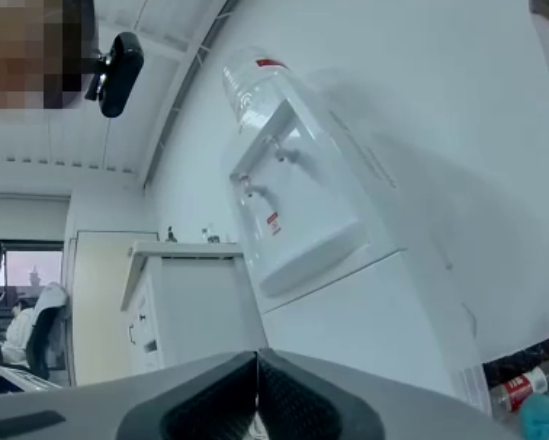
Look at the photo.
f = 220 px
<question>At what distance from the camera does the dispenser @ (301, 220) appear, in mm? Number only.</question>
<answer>402</answer>
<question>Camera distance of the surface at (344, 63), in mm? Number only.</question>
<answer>734</answer>
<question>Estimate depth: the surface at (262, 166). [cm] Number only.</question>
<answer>50</answer>
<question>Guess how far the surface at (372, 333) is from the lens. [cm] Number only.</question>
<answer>25</answer>
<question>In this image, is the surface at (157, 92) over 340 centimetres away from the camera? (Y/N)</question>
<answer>N.</answer>
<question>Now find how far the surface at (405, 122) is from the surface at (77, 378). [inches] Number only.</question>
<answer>102</answer>
